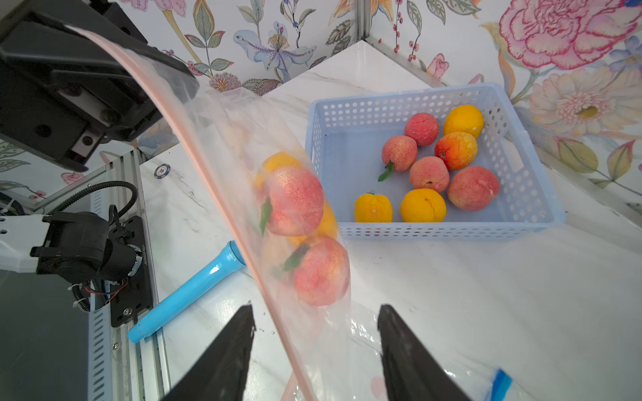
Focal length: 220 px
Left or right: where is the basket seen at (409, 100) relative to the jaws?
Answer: right
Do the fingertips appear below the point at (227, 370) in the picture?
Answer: no
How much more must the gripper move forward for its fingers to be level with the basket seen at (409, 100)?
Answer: 0.386 meters
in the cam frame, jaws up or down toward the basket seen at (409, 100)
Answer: up
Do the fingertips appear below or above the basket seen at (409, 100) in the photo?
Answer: below
